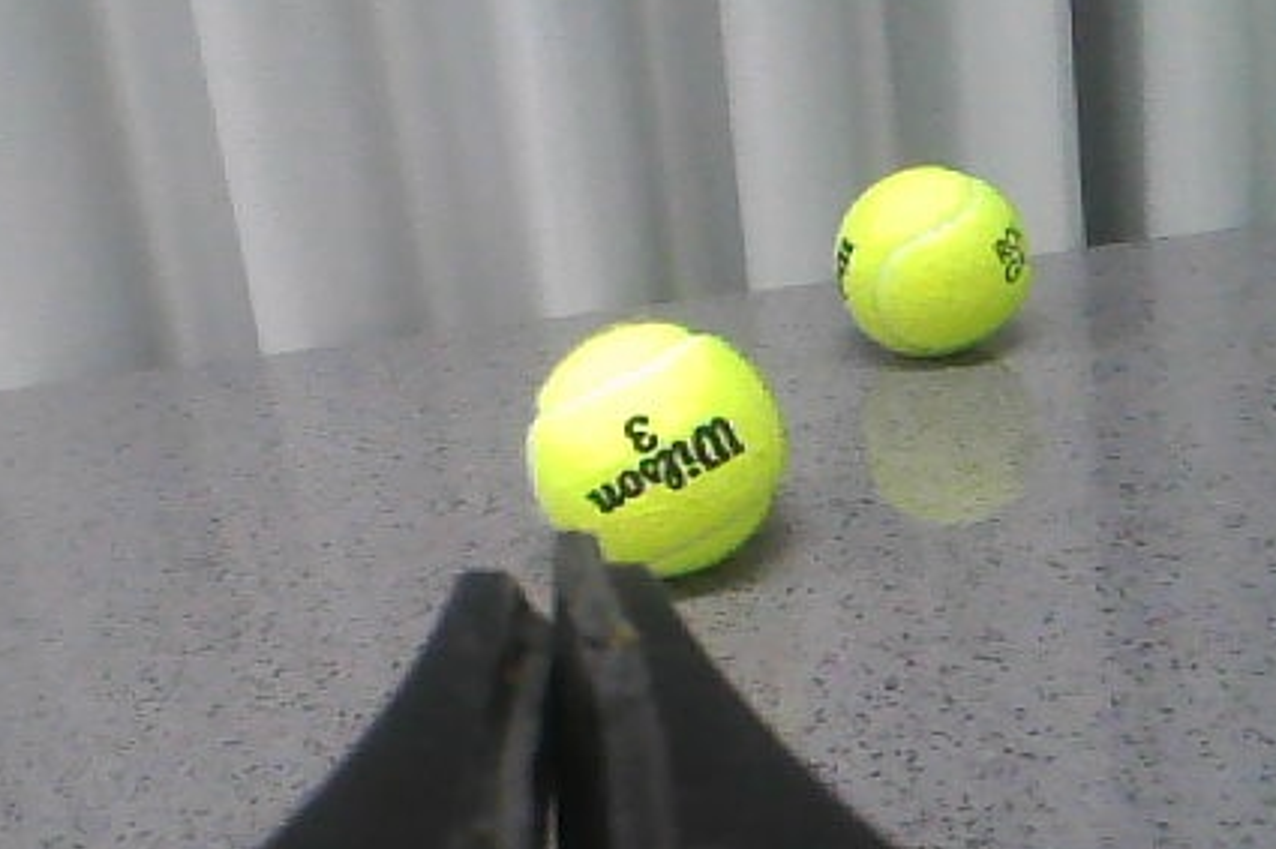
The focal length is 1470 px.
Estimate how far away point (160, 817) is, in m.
0.323
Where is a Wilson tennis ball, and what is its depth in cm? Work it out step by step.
Position in the image: (653, 448)
Opposite edges: (536, 410), (777, 482)
Apparent size = sqrt((777 - 536)^2 + (482 - 410)^2) = 252 px
Actual size ≈ 6.5 cm
Depth = focal length * actual size / apparent size = 1470 * 6.5 / 252 = 37.9 cm
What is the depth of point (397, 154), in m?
0.679
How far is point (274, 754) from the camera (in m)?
0.340
